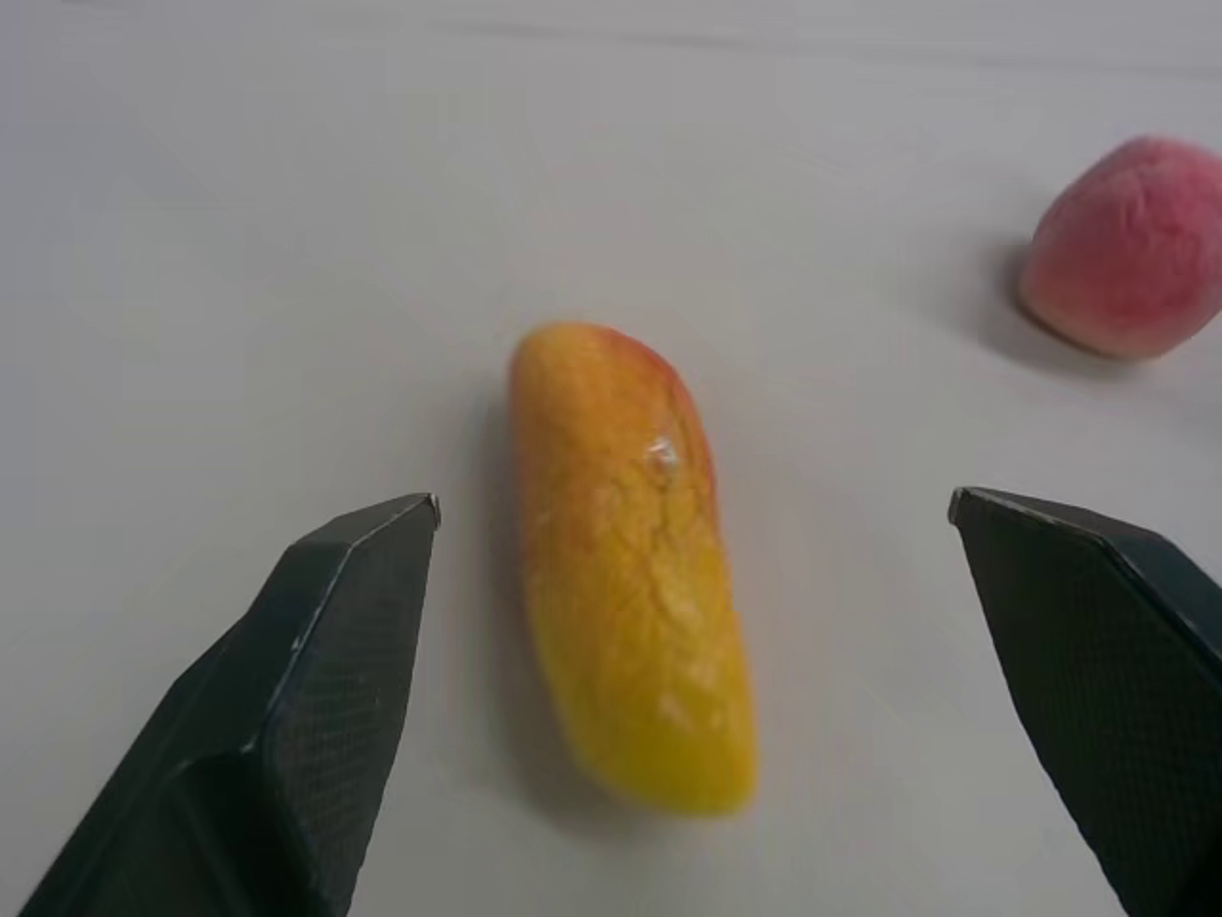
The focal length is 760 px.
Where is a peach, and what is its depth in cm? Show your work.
Position in the image: (1121, 272)
Endpoints: (1120, 148), (1120, 356)
Apparent size = 356 - 148 = 208 px
Real size ≈ 6.3 cm
Distance = focal length × real size / apparent size = 760 × 6.3 / 208 = 23.0 cm
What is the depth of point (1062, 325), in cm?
23.8
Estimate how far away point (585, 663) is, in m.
0.14
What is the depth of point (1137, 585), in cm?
6.7
